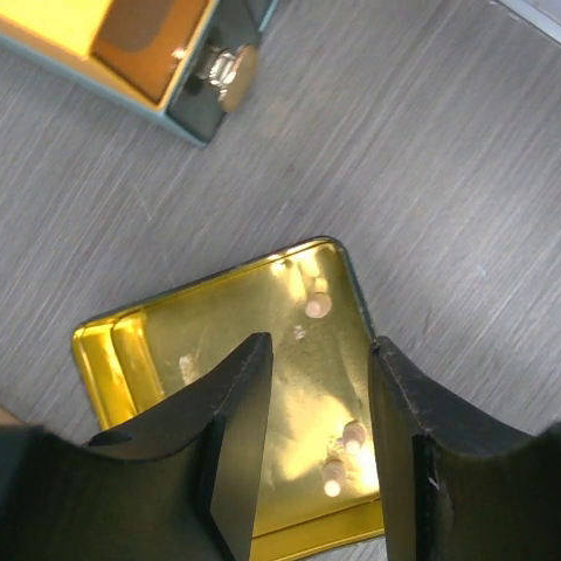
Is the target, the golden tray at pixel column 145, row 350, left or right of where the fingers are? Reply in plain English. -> With the gripper as reference, the golden tray at pixel column 145, row 350 sits to the left.
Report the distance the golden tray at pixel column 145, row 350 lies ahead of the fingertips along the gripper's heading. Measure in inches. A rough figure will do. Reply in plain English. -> In the pointing direction, the distance still to close between the jaws and the golden tray at pixel column 145, row 350 is 4 inches.
